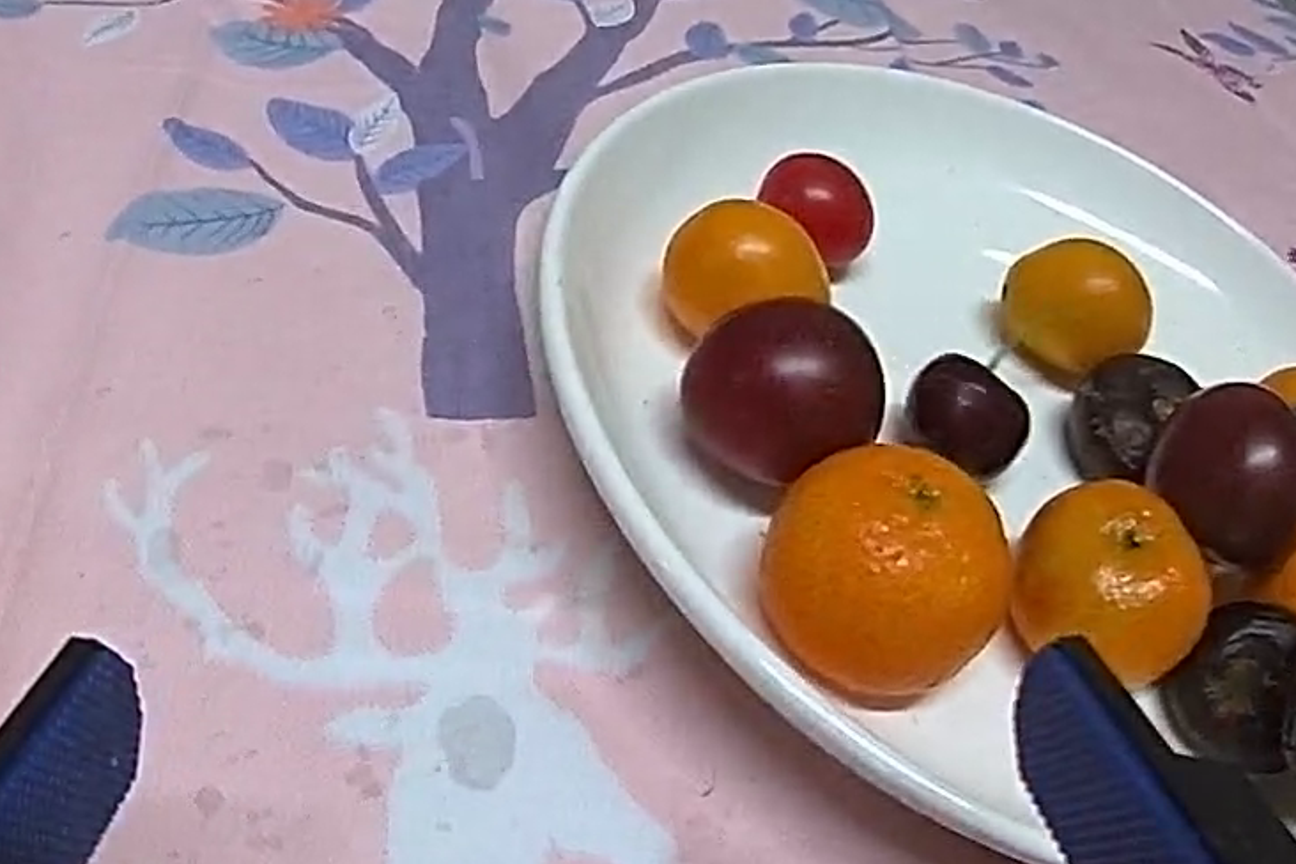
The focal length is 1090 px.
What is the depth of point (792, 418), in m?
0.20
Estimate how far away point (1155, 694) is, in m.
0.20
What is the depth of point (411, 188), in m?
0.28
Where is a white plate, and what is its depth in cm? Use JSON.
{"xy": [978, 179], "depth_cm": 32.1}
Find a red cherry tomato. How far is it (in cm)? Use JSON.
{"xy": [811, 188], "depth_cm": 26.9}
